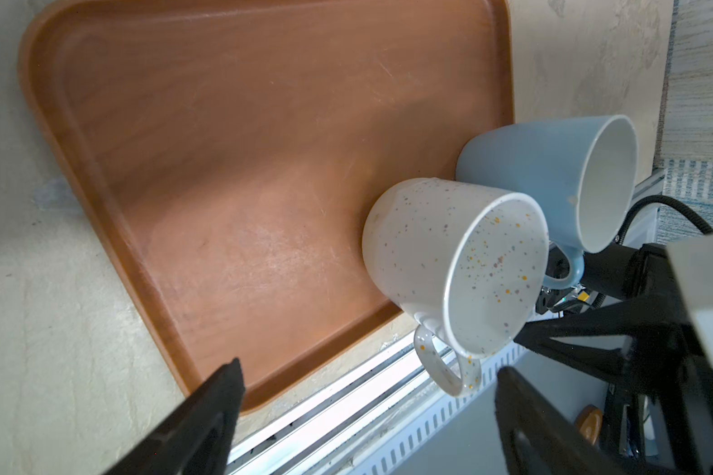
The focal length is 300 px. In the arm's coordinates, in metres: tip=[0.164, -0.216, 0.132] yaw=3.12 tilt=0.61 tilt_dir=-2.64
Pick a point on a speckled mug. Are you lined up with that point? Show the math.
Speckled mug: pixel (420, 239)
Going straight down, the gripper lands at: (266, 266)
Error right in the picture ≈ 0.067 m
Error up in the picture ≈ 0.022 m
Picture right, in the arm's axes = (cos(yaw), sin(yaw)) = (cos(3.12), sin(3.12)) = (-1.000, 0.022)
Picture up, in the arm's axes = (-sin(yaw), cos(yaw)) = (-0.022, -1.000)
Move = error right × picture right + error up × picture up = 0.067 × (-1.000, 0.022) + 0.022 × (-0.022, -1.000) = (-0.067, -0.021) m
Target = tip + move = (0.164, -0.216) + (-0.067, -0.021) = (0.097, -0.237) m
Distance to move = √((-0.067)² + (-0.021)²) = 0.070 m
Lined up (within 0.02 m)? 0.070 ≥ 0.02, so no
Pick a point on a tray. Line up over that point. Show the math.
Tray: pixel (232, 136)
Going straight down, the gripper lands at: (266, 266)
Error right in the picture ≈ -0.015 m
Error up in the picture ≈ 0.076 m
Picture right, in the arm's axes = (cos(yaw), sin(yaw)) = (cos(3.12), sin(3.12)) = (-1.000, 0.022)
Picture up, in the arm's axes = (-sin(yaw), cos(yaw)) = (-0.022, -1.000)
Move = error right × picture right + error up × picture up = -0.015 × (-1.000, 0.022) + 0.076 × (-0.022, -1.000) = (0.013, -0.076) m
Target = tip + move = (0.164, -0.216) + (0.013, -0.076) = (0.177, -0.292) m
Distance to move = √(0.013² + (-0.076)²) = 0.077 m
Lined up to begin with (within 0.02 m)? 0.077 ≥ 0.02, so no
